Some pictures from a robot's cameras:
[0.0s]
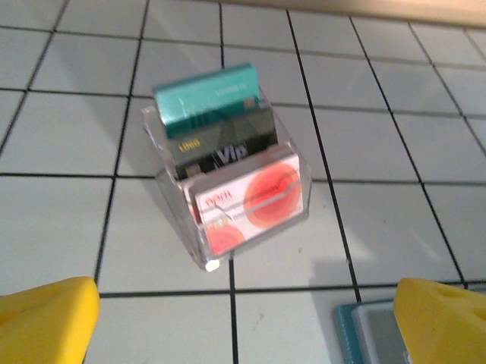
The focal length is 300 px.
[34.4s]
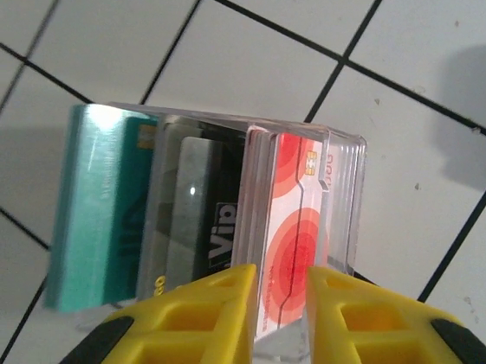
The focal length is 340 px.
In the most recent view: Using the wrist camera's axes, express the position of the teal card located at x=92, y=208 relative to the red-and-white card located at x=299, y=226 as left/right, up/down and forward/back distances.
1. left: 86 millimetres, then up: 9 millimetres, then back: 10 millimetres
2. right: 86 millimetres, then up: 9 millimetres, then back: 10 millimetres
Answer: 1
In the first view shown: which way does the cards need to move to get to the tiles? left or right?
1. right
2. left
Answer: 1
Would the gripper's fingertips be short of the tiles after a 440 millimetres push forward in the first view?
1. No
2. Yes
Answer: 1
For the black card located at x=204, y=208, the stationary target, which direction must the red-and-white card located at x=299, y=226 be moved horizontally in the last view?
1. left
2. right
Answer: 1
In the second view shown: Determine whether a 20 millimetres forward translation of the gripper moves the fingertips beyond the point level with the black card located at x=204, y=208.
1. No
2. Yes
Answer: 1
